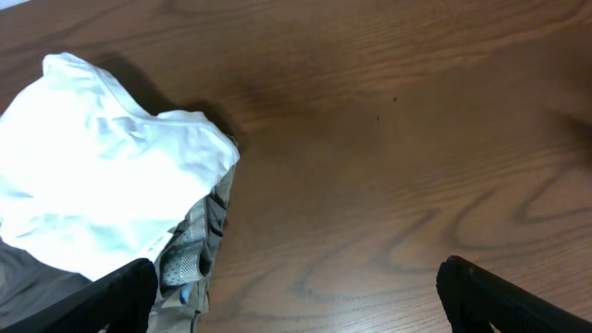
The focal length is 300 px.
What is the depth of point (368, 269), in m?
0.387
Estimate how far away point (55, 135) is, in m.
0.319
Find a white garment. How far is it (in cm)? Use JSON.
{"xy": [109, 167], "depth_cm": 31.1}
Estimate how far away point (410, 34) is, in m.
0.447
